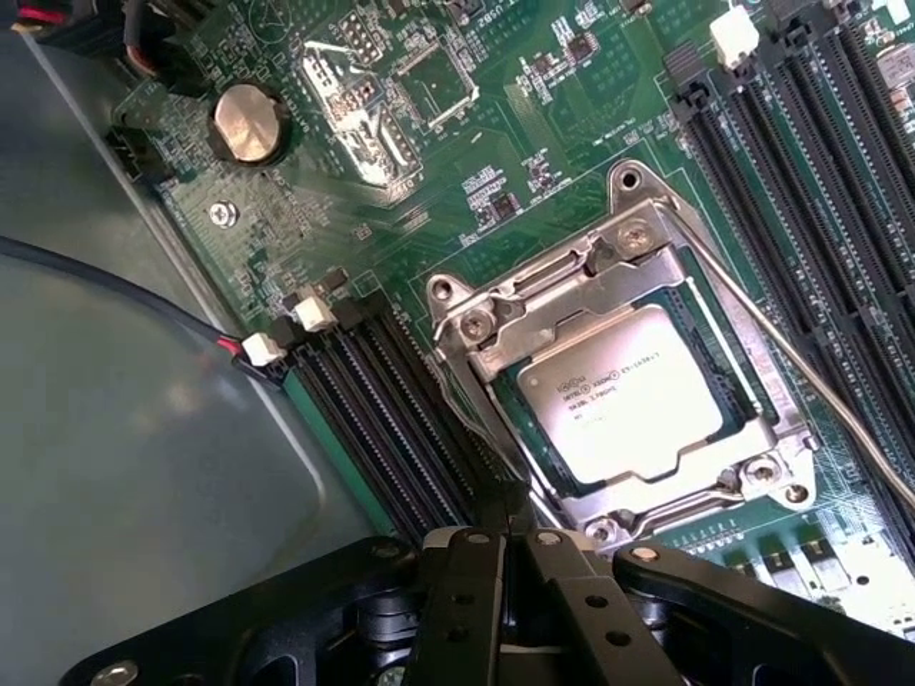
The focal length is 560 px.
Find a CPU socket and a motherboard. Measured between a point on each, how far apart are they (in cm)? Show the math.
CPU socket: at (605, 363), depth ≈ 14.6 cm
Motherboard: at (452, 189), depth ≈ 15.1 cm
Offset in the image plane ≈ 6.1 cm
Depth offset = 15.1 - 14.6 = 0.5 cm
Distance = √(offset in the image plane² + depth offset²) = √(6.1² + 0.5²) = 6.1 cm
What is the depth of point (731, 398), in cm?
14.4
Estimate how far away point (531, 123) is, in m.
0.141
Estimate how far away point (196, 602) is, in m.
0.125
